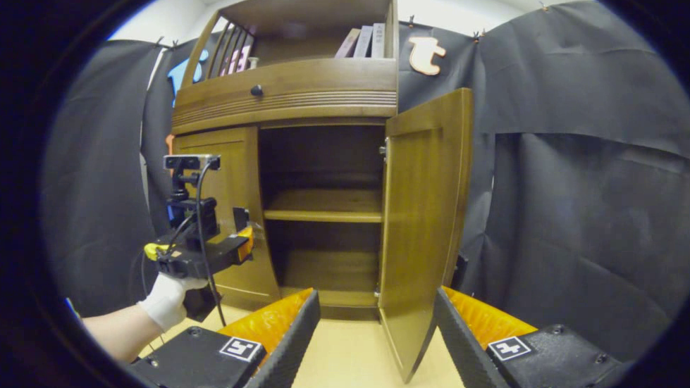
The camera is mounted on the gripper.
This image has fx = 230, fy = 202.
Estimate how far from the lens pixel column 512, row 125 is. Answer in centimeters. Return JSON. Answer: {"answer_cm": 73}
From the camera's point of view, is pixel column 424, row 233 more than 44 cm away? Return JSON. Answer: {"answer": false}
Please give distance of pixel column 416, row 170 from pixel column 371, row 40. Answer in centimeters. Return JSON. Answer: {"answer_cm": 66}
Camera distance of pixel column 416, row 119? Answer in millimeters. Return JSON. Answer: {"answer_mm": 250}
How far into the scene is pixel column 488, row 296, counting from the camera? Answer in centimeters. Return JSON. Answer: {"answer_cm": 88}
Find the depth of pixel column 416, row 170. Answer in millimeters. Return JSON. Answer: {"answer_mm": 267}
